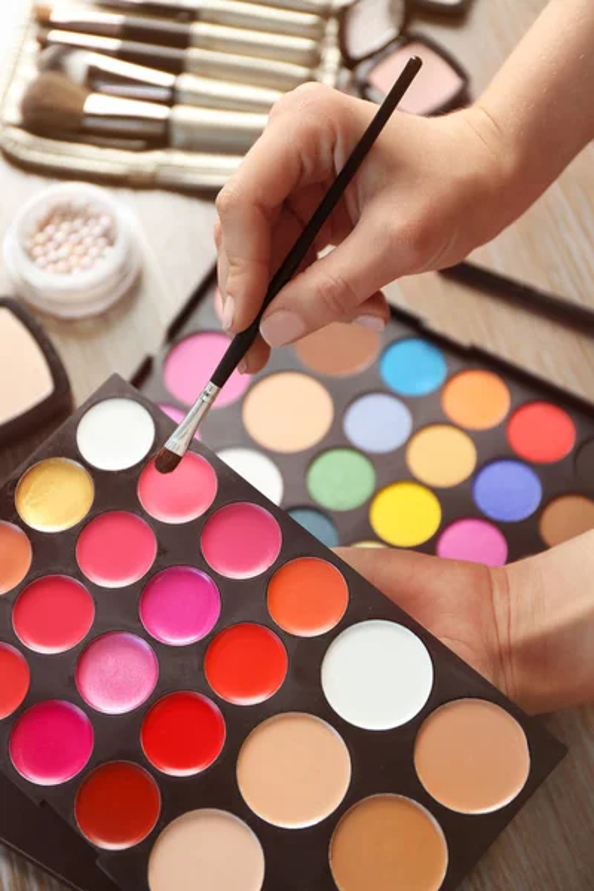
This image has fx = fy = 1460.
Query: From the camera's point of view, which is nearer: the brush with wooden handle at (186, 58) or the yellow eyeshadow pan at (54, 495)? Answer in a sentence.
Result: The yellow eyeshadow pan is closest.
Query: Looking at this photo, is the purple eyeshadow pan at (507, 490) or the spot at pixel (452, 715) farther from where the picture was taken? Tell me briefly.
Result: Looks like the purple eyeshadow pan at (507, 490).
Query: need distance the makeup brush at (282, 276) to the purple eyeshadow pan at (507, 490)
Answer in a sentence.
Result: My estimate is 143 millimeters.
